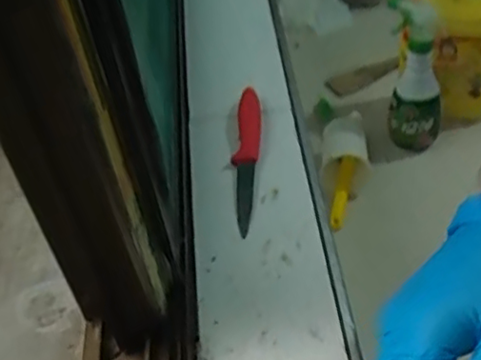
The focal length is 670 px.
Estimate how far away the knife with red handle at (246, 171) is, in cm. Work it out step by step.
Endpoints: (256, 93), (239, 230)
Physical size ~ 12.7 cm
Apparent size = sqrt((256 - 239)**2 + (230 - 93)**2) = 138 px
Distance = focal length * physical size / apparent size = 670 * 12.7 / 138 = 61.7 cm
